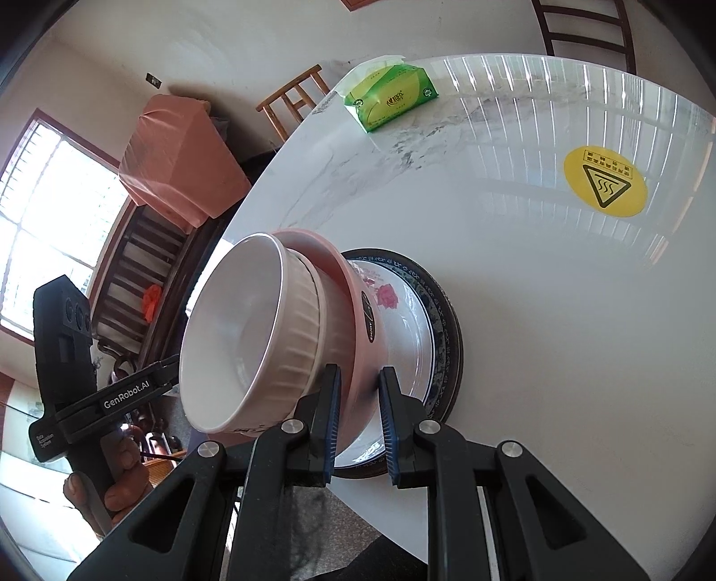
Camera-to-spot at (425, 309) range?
~0.183 m
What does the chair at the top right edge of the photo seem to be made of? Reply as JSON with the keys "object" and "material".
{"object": "chair", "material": "wood"}
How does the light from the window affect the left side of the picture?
The window is so bright that it looks washed out, with almost no detail visible through it.
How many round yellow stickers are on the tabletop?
There is one yellow sticker on the tabletop.
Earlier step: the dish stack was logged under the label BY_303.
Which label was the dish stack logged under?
BY_303
